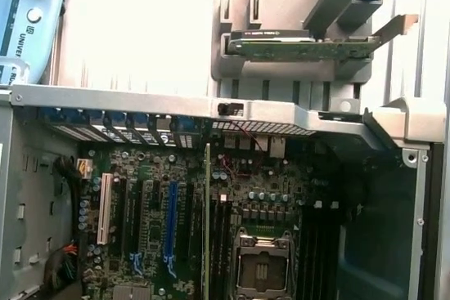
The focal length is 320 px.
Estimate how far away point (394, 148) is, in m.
0.260
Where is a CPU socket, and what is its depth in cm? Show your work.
Location: (261, 258)
Opposite edges: (231, 270), (288, 270)
Apparent span = 288 - 231 = 57 px
Real span ~ 6.9 cm
Depth = focal length * real span / apparent span = 320 * 6.9 / 57 = 38.7 cm
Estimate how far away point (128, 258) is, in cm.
39.8
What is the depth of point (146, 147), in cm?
40.0
